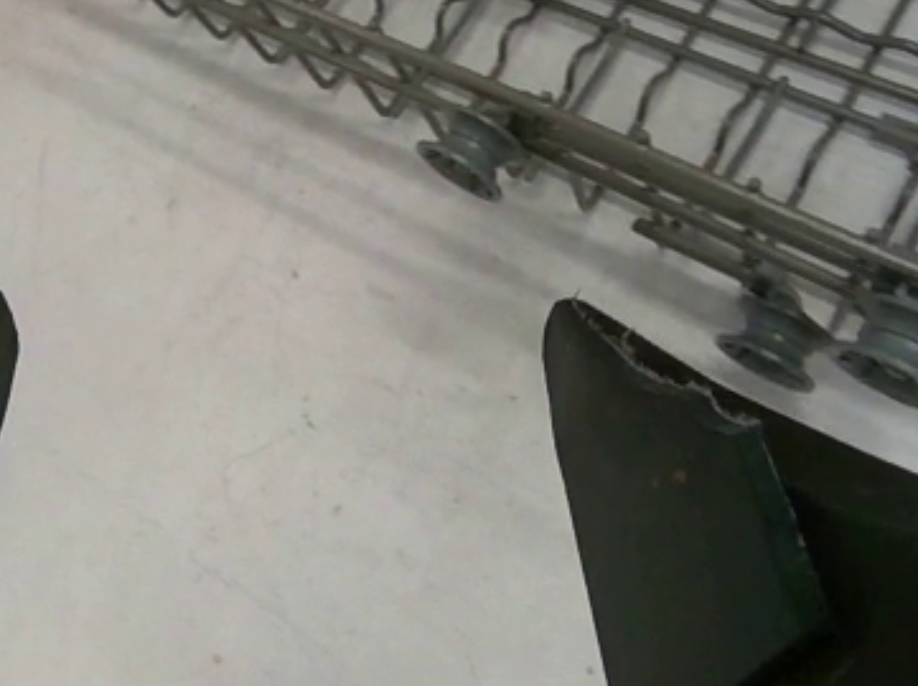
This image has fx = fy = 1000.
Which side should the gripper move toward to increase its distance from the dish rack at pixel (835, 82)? left
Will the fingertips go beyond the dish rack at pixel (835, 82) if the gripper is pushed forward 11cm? nope
